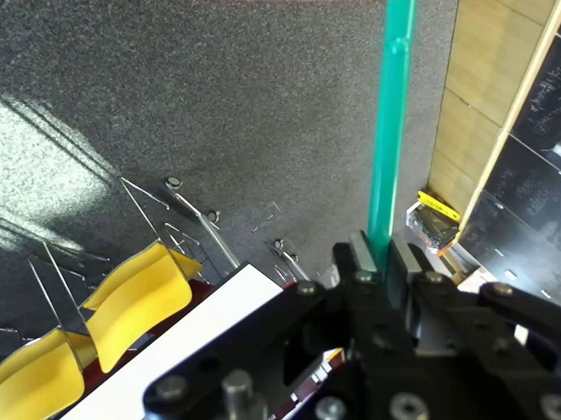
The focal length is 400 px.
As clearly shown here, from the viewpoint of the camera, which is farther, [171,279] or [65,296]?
[65,296]

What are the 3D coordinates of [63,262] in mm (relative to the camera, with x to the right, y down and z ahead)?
(-1152, 279, 2182)

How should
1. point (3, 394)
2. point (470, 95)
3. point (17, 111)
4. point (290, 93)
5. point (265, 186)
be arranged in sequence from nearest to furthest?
point (17, 111), point (3, 394), point (290, 93), point (265, 186), point (470, 95)

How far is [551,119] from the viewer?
2.77 meters

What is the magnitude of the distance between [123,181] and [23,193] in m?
0.43

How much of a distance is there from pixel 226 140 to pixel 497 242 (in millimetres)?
4189

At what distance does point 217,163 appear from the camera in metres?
2.37

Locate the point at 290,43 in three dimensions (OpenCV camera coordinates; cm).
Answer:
(5.1, -85.5, 204.6)

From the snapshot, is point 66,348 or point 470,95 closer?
point 66,348

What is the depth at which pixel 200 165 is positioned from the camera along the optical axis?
90.48 inches

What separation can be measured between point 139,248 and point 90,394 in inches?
37.18

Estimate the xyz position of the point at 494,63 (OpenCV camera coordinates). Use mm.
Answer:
(1553, -1064, 2844)

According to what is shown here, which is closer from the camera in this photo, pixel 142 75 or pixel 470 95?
pixel 142 75

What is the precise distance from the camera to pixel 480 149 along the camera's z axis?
3.81m

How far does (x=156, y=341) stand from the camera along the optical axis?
1.80 meters

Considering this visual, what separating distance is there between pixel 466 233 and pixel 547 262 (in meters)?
1.45

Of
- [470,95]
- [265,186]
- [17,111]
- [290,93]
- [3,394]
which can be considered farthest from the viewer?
[470,95]

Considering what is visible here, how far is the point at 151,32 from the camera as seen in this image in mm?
1573

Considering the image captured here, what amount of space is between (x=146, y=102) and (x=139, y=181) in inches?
18.52

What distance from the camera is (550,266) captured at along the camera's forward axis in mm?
4285

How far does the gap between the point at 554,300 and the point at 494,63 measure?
3.46 m

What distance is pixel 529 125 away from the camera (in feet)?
9.84

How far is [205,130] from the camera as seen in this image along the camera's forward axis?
6.957 ft
